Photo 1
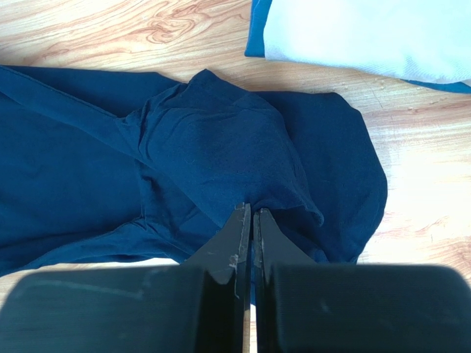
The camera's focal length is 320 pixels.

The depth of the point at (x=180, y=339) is 3.2 centimeters.
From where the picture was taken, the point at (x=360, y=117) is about 25.8 centimeters away.
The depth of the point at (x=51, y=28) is 30.3 centimeters.
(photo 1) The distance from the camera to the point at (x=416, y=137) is 26.0 centimeters.
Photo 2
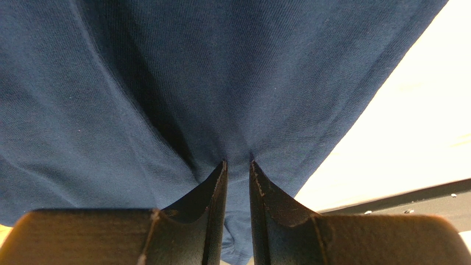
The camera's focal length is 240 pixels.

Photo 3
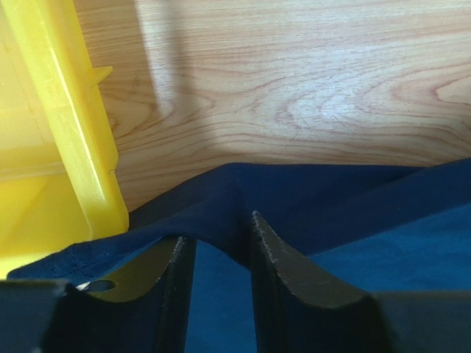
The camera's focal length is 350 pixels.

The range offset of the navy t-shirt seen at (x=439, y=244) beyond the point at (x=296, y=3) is 6.2 centimeters.
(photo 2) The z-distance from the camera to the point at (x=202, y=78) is 10.3 centimeters.
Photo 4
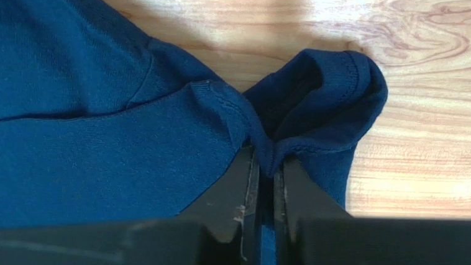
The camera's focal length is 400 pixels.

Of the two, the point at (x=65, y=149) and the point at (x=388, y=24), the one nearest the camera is the point at (x=388, y=24).
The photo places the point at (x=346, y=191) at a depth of 18.3 centimeters.
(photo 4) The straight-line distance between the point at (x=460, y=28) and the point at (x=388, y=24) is 2.7 centimeters.
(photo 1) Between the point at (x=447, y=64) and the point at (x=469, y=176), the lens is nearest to the point at (x=447, y=64).
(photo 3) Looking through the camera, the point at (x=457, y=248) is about 21.2 centimeters away.
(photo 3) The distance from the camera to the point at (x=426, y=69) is 16.4 centimeters.
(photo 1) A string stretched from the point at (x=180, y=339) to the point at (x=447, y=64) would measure 23.0 centimeters.
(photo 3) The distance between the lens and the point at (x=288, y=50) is 15.6 centimeters.
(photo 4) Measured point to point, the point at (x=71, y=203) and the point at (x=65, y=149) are 3.1 centimeters apart.
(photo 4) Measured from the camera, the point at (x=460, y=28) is 13.9 centimeters away.
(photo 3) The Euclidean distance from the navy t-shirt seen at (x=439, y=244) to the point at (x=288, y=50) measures 14.7 centimeters.
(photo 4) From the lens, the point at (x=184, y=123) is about 16.2 centimeters away.
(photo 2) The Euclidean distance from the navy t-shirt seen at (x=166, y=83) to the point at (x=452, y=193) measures 25.1 centimeters.
